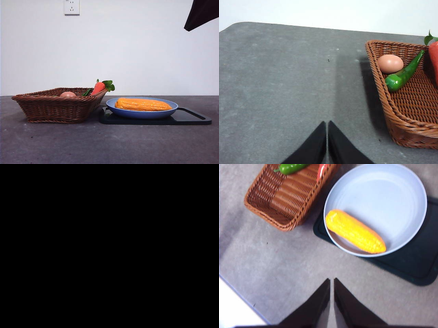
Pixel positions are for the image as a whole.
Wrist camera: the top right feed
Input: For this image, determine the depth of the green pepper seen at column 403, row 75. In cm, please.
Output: approx. 35 centimetres
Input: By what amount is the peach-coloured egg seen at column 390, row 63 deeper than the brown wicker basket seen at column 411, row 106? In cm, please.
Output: approx. 7 centimetres
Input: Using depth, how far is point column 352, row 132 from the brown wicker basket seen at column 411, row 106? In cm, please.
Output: approx. 13 centimetres
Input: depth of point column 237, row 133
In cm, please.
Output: approx. 25 centimetres
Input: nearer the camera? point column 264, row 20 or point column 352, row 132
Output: point column 352, row 132
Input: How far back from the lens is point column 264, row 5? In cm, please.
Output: approx. 65 centimetres
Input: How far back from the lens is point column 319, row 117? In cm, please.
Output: approx. 29 centimetres
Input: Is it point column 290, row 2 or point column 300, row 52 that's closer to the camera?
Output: point column 300, row 52
